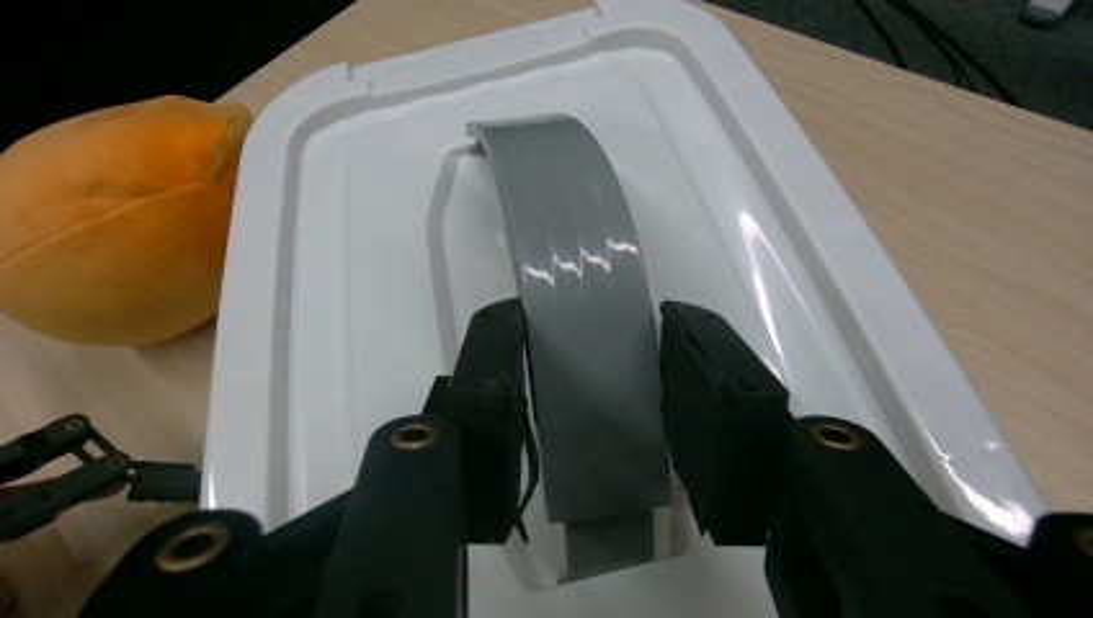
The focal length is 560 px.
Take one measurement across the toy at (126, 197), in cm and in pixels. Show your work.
Physical span ≈ 10.9 cm
Edge pixels: (126, 104), (126, 343)
Apparent span = 343 - 104 = 239 px
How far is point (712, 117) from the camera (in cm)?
23.6
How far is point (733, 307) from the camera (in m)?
0.201
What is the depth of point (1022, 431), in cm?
23.7
